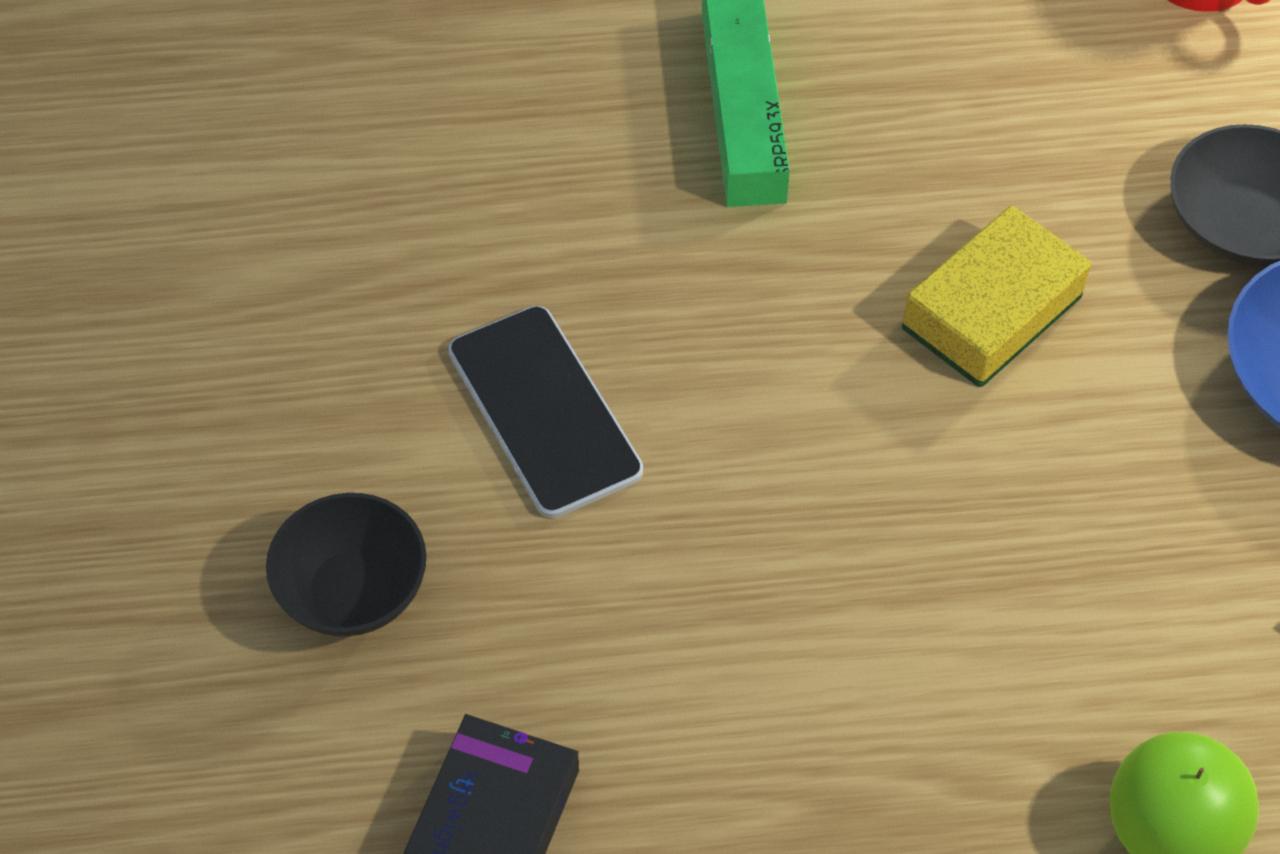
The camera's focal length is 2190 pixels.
Estimate how far from the lens the phone seen at (545, 411) is. Report lengths in metres. Tell me briefly. -> That's 1.44 m.
Order the surface at (353, 635) and the surface at (822, 106) by distance to the camera: which is closest? Tell me briefly. -> The surface at (353, 635) is closest.
Camera-to-surface at (970, 26) range? Report lengths in metres. Tell me briefly. -> Depth: 1.64 m.
